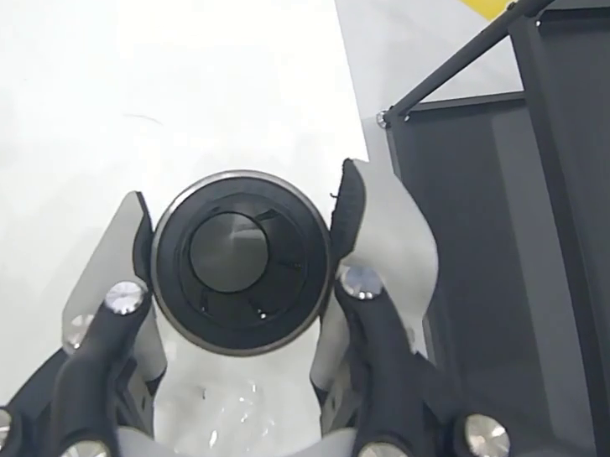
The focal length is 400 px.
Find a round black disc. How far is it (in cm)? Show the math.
Pixel: (239, 251)
Edge pixels: (240, 173), (240, 355)
Span in the image = 355 - 173 = 182 px
True span ≈ 4.6 cm
Depth = focal length * true span / span in the image = 400 * 4.6 / 182 = 10.1 cm
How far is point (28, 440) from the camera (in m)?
0.068
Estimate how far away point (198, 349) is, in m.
0.172
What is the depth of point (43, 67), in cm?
17.9
